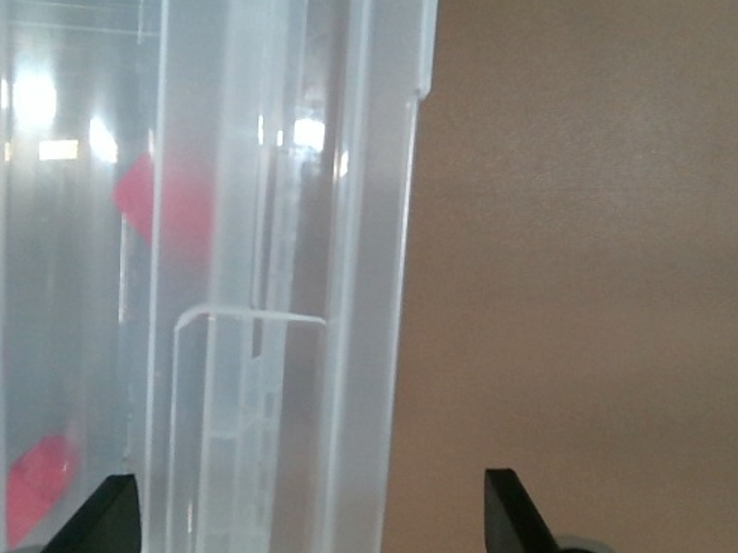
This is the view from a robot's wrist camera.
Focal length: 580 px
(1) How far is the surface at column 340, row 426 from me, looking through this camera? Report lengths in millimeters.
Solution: Maybe 175 millimeters.
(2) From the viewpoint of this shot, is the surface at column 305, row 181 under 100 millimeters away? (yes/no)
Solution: no
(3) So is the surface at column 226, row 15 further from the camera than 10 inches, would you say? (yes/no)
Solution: no
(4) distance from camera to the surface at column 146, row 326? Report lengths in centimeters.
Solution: Looks like 20.0 centimeters.
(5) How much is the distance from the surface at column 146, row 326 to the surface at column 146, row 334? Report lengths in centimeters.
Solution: My estimate is 0.9 centimeters.
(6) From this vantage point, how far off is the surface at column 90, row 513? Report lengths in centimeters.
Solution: Depth: 12.5 centimeters.
